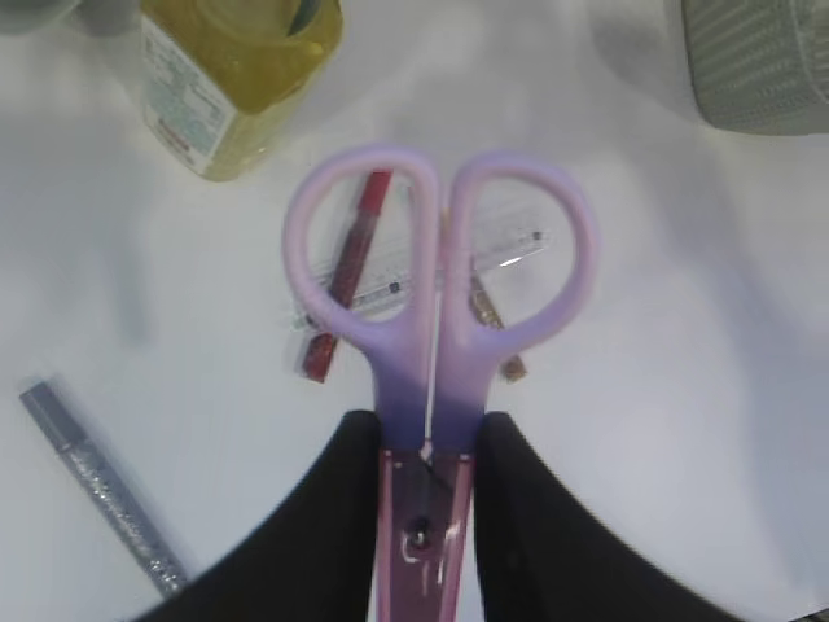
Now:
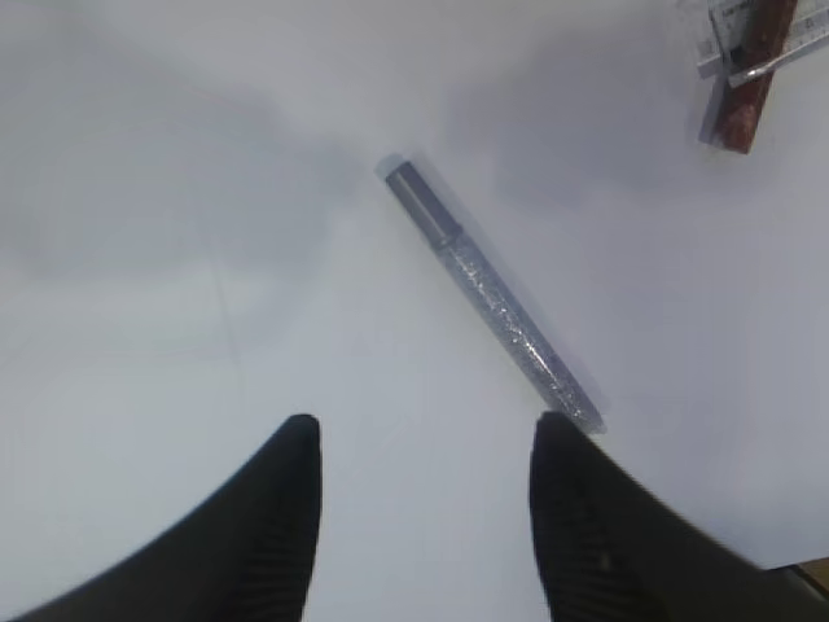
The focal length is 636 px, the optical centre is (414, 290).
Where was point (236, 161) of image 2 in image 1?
out of view
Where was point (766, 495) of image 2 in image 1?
out of view
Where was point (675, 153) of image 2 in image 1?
[273, 381]
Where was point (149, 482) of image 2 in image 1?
out of view
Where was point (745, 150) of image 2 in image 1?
[321, 381]
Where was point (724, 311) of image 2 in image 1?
hidden
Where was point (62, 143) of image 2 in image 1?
out of view
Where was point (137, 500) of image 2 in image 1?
out of view
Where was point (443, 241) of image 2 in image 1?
[65, 446]
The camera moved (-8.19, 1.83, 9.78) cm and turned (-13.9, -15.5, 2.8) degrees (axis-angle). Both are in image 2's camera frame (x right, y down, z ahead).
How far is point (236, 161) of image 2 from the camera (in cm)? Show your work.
Same point in image 1: out of view, so can't triangulate
Depth ≈ 23.0 cm
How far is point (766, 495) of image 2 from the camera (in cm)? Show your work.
Same point in image 1: out of view, so can't triangulate
Depth ≈ 27.9 cm
